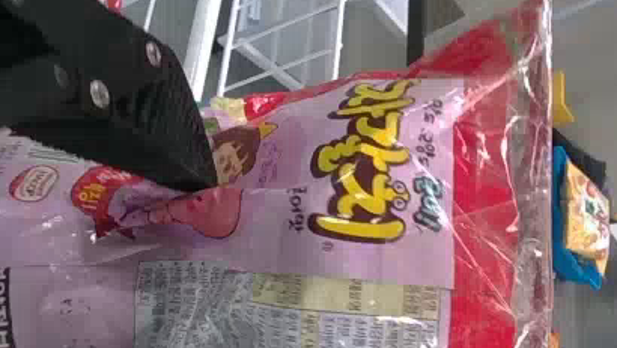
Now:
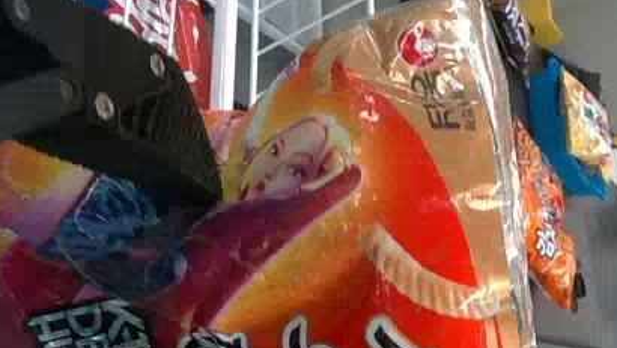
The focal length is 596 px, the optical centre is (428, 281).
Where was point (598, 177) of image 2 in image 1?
[592, 268]
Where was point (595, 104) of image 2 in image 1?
[597, 198]
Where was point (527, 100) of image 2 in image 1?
hidden
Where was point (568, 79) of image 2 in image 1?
[572, 171]
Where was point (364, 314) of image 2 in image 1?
moved
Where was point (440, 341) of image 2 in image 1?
moved
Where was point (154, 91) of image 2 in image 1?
on the gripper
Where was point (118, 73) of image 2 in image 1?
on the gripper
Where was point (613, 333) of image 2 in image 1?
out of view
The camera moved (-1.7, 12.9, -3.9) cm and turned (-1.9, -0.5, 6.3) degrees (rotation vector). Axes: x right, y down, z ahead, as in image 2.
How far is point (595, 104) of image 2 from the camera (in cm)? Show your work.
Match in image 1: (597, 198)
Lens distortion: small
Corrected for the turn = (597, 198) rotated by (1.9, 0.5, -6.3) degrees = (592, 159)
Parallax in y = 159 - 104 = 55 px
Pixels from centre = 159 - 281 = -122 px
Depth = (focal length * move down - pixels from centre * move ahead) / parallax = (596 * 12.9 - (-122) * (-3.9)) / 55 = (7688.4 - 475.8) / 55 = 7212.6 / 55 = 131.1 cm
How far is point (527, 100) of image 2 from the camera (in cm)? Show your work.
Match in image 1: hidden, so can't triangulate
Depth ~ 128.0 cm
